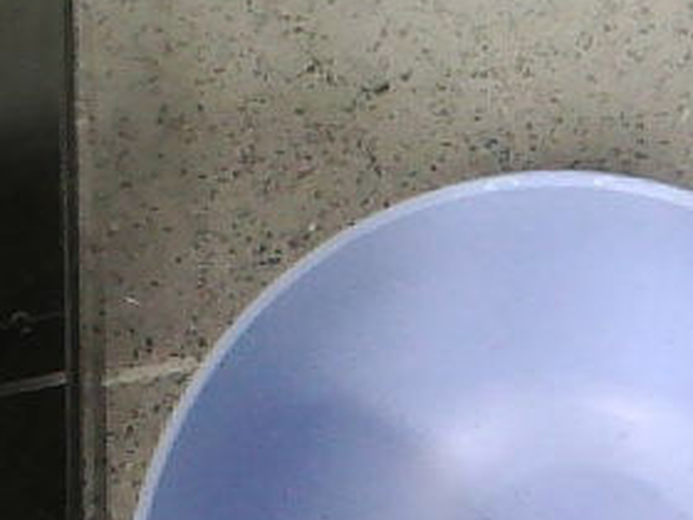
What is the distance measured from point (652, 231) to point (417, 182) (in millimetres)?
101

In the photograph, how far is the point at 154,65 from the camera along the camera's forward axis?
14.29 inches

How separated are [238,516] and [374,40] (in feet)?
0.487

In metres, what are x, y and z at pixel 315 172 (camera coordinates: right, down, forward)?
(-0.008, -0.024, 0.331)

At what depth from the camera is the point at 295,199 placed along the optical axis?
0.330m

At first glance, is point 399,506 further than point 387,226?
Yes

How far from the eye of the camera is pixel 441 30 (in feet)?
1.103

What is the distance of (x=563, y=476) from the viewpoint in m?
0.273

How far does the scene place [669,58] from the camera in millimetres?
311

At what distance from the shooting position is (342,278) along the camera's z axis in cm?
24.6

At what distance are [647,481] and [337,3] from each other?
164mm

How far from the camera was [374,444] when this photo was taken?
27.7cm

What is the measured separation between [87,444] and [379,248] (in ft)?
0.385

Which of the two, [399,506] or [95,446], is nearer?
[399,506]

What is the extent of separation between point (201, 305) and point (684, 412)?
0.436 ft

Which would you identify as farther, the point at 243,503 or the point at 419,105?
the point at 419,105

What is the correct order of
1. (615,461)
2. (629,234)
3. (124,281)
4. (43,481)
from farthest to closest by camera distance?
1. (124,281)
2. (43,481)
3. (615,461)
4. (629,234)

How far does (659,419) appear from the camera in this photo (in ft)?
0.872

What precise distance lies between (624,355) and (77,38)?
0.658ft

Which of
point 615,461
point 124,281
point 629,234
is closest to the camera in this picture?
point 629,234

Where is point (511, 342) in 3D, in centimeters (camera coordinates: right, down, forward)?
(3.7, 1.9, 27.0)

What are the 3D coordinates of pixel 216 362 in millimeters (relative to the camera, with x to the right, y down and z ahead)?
(-25, 20, 239)

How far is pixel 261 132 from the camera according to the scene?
342mm
